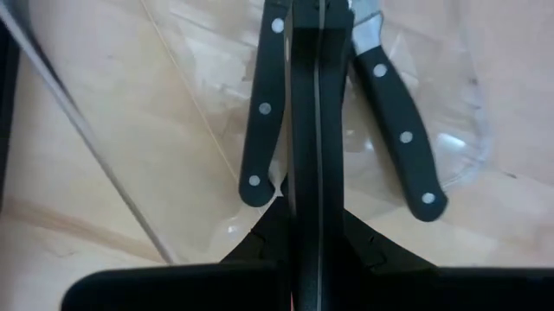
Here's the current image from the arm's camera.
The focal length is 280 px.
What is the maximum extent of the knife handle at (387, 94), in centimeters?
9.9
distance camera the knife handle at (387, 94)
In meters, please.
0.141
